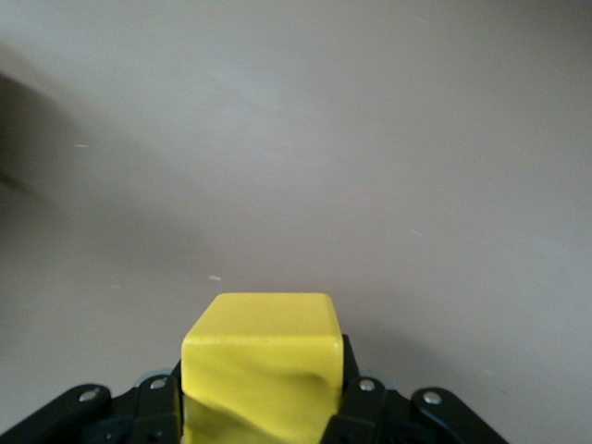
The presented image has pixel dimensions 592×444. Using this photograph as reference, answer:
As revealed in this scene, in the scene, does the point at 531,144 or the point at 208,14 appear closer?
the point at 531,144

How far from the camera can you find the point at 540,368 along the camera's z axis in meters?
0.314

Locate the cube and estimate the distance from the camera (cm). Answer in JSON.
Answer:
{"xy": [261, 368], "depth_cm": 11.3}

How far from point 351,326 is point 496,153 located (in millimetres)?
201

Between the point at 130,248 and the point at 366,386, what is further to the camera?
the point at 130,248

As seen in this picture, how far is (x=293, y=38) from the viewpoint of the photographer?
12.78 inches

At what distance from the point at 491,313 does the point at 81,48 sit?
459 millimetres

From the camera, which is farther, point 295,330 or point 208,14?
point 208,14

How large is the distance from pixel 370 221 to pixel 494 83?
0.160m

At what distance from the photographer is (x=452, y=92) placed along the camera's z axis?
31.2 centimetres

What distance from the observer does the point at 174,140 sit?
340 millimetres

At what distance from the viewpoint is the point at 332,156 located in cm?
32.5

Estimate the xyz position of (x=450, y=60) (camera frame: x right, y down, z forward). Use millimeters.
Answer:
(134, -143, 311)

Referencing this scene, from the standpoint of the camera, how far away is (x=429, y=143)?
31.6 cm

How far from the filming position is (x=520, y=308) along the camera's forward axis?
31.3 centimetres

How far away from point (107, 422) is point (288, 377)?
0.179ft

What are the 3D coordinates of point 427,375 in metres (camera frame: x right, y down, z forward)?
(0.118, 0.138, 0.324)

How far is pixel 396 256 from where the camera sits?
323 millimetres
